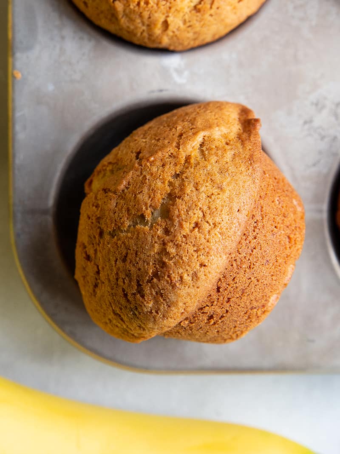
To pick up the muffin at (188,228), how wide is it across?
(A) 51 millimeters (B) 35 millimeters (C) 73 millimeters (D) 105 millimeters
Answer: C
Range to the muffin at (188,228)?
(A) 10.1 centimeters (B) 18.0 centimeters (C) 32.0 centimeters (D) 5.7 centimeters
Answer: B
